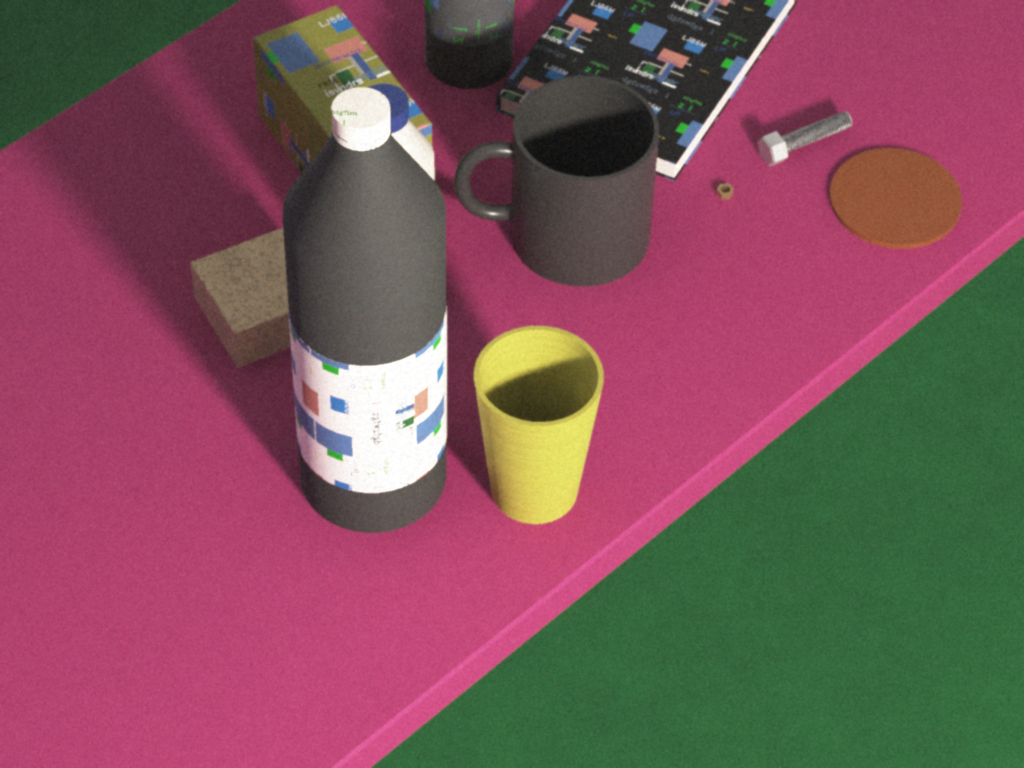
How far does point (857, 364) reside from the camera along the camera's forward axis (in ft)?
5.808

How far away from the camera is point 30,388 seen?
1721 millimetres

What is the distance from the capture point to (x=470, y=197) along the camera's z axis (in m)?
1.771

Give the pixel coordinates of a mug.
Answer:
[571,209]

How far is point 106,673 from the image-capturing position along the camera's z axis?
5.218 feet

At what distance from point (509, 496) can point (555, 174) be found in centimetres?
20.6

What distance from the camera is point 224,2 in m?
3.076

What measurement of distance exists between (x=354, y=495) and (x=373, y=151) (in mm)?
260

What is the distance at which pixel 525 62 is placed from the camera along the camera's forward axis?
1.885 metres

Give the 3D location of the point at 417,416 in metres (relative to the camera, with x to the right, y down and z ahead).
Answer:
(-0.054, 0.018, 1.586)

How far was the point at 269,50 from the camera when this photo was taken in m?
1.807

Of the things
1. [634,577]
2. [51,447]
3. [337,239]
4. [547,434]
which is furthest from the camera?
[634,577]

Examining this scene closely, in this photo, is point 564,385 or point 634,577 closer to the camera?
point 564,385

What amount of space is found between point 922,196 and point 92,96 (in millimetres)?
557

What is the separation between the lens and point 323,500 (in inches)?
64.87

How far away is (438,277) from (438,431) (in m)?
0.134

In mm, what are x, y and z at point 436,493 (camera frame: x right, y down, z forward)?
(-45, 65, 1663)

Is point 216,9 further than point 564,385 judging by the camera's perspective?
Yes

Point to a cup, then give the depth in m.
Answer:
(537, 392), 1.652 m
